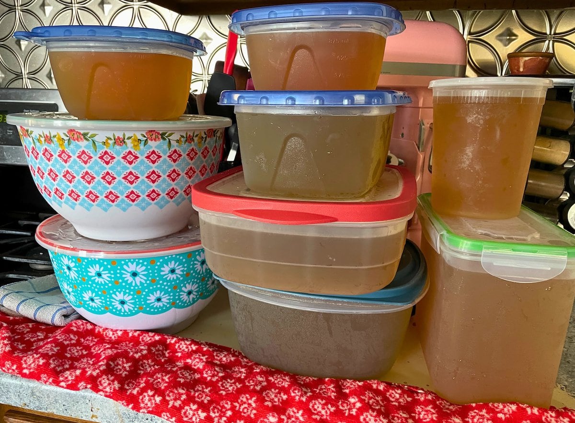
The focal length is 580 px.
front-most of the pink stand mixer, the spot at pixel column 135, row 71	The spot at pixel column 135, row 71
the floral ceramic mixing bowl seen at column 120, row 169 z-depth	60.7 centimeters
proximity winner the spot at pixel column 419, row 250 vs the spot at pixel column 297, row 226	The spot at pixel column 297, row 226
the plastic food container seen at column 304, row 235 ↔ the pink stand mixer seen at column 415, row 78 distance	27.6 centimeters
